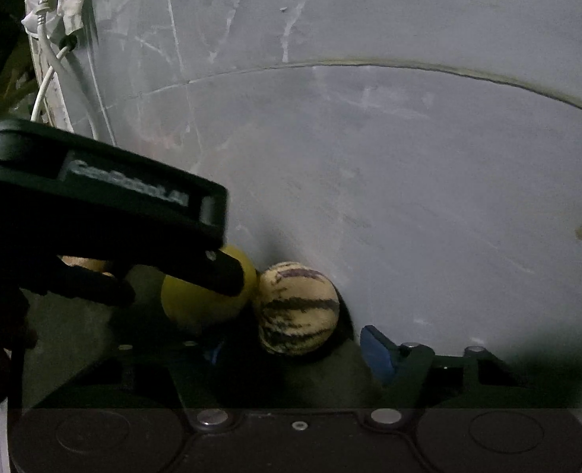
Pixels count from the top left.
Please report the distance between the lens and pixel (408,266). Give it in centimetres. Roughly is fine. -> 11
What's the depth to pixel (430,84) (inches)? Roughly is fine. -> 3
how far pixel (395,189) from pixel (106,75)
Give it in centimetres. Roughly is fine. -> 55
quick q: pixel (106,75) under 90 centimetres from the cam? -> yes
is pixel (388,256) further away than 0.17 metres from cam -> no
